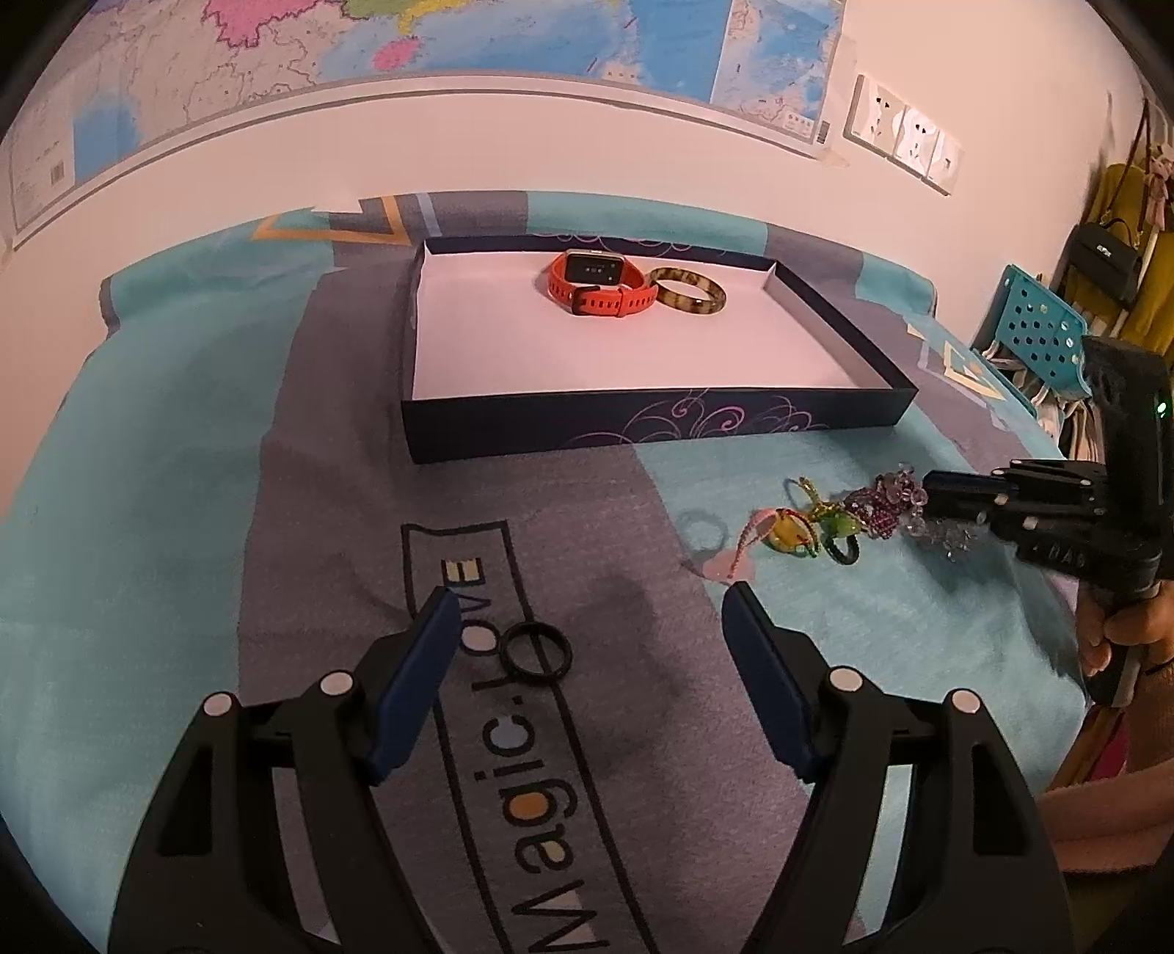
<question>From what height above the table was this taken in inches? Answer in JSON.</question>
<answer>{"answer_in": 5.4}</answer>
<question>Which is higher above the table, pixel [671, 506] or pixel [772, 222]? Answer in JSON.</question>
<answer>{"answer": "pixel [772, 222]"}</answer>
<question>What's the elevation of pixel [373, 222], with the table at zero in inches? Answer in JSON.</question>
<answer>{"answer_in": 1.0}</answer>
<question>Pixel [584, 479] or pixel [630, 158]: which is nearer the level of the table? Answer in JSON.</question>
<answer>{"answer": "pixel [584, 479]"}</answer>
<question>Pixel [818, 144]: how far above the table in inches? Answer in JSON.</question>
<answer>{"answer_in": 6.0}</answer>
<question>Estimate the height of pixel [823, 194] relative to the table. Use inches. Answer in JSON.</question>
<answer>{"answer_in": 3.7}</answer>
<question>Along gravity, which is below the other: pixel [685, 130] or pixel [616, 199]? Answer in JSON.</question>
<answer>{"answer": "pixel [616, 199]"}</answer>
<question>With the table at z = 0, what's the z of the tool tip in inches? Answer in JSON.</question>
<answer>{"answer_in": 0.7}</answer>
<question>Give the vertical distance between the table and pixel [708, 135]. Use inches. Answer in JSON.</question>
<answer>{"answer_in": 4.7}</answer>
